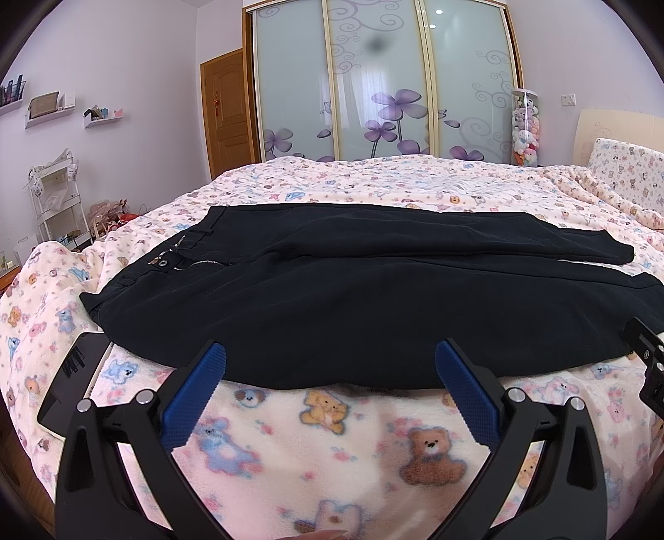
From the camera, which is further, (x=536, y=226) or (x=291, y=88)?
(x=291, y=88)

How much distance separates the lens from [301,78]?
5.827 ft

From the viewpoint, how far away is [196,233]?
43.6 cm

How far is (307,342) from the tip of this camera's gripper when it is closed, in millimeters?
53

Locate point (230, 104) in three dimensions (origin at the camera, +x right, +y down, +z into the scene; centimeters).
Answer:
(-121.8, -200.4, 239.8)

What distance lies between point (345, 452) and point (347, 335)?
88 millimetres

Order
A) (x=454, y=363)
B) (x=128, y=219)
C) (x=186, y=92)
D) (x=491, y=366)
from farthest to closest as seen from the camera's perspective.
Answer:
1. (x=186, y=92)
2. (x=128, y=219)
3. (x=491, y=366)
4. (x=454, y=363)

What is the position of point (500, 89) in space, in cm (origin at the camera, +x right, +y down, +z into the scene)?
(147.5, -159.7, 142.5)

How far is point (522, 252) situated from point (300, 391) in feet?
1.058

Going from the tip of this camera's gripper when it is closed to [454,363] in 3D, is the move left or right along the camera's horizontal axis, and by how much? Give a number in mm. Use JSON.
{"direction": "right", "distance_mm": 49}

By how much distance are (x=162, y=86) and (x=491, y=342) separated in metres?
3.307

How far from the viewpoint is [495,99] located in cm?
148.9

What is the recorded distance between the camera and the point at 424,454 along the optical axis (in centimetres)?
10.5

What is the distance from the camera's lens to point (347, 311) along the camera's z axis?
206 mm

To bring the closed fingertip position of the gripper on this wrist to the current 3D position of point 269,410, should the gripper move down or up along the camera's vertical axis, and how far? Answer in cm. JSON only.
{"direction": "down", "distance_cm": 4.9}

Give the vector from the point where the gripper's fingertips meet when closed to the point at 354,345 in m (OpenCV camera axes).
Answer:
(0.016, 0.017, 0.045)

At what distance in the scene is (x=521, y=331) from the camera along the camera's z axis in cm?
17.1

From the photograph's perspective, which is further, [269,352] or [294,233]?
[294,233]

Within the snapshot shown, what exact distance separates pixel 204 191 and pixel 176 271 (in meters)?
0.454

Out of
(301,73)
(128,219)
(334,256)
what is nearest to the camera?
(334,256)

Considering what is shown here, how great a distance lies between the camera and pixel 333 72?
1.698 metres

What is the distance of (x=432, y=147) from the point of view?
1.867m

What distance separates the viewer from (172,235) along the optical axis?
1.444ft

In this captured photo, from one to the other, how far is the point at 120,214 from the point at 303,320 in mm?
2102

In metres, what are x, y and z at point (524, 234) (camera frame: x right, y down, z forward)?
(0.313, -0.062, 0.324)

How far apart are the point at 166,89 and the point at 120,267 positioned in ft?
9.646
